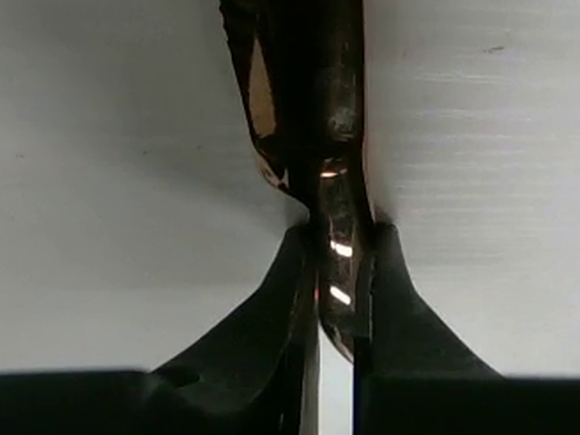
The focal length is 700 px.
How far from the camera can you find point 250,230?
0.502ft

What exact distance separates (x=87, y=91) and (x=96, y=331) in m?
0.102

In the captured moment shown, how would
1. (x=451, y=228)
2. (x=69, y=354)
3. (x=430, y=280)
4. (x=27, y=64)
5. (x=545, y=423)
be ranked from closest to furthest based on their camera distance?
(x=545, y=423)
(x=27, y=64)
(x=451, y=228)
(x=430, y=280)
(x=69, y=354)

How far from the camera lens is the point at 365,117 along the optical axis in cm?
12.0

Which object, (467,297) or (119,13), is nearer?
(119,13)

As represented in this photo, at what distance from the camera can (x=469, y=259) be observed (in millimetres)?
166

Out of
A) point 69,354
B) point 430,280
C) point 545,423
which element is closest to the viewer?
point 545,423

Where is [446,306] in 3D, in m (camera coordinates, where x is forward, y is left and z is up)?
(0.190, -0.043, -0.024)

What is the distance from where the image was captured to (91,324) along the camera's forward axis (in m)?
0.195

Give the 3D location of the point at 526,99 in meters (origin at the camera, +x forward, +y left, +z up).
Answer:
(0.115, -0.040, 0.020)

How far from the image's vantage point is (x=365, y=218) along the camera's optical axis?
0.460 ft

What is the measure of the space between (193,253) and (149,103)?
52 millimetres

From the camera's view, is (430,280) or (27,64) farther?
(430,280)

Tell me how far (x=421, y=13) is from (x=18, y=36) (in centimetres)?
5.8

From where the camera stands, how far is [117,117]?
0.393 feet

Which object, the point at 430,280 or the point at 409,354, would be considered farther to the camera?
the point at 430,280

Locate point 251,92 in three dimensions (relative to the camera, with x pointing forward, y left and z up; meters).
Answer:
(0.111, 0.006, 0.020)

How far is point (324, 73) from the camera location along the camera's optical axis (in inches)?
4.18

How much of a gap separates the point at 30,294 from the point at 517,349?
0.142 m

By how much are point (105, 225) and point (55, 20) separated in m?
0.058

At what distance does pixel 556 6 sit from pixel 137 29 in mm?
61

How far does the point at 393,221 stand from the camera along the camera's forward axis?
0.151 metres

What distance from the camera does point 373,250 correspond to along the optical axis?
132 millimetres
